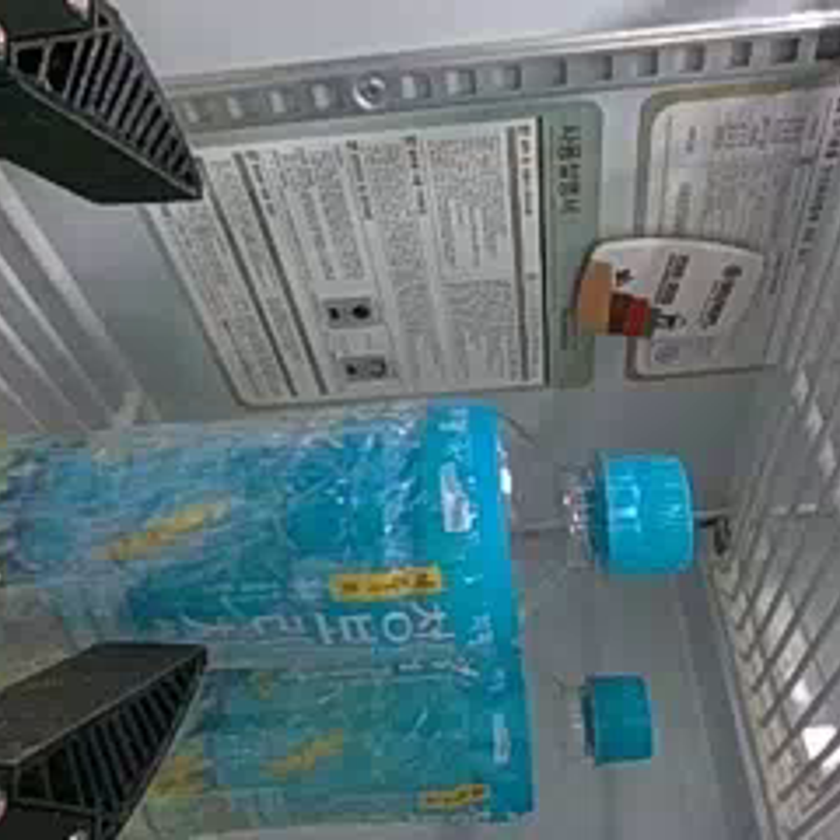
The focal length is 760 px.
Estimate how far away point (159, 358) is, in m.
0.33
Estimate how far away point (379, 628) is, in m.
0.17
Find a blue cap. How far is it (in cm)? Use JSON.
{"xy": [614, 694], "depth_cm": 27.8}
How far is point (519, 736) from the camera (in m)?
0.26
